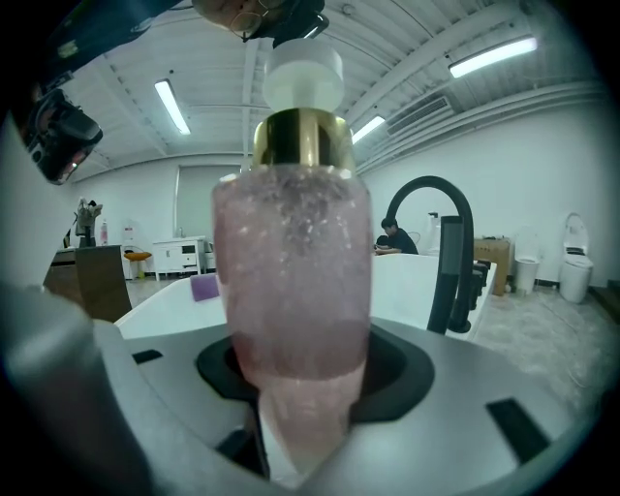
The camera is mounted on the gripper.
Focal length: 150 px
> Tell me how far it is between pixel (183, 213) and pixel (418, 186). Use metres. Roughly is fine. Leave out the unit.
4.1
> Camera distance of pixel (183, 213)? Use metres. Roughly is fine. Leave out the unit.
2.7
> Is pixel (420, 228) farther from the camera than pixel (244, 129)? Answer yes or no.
yes
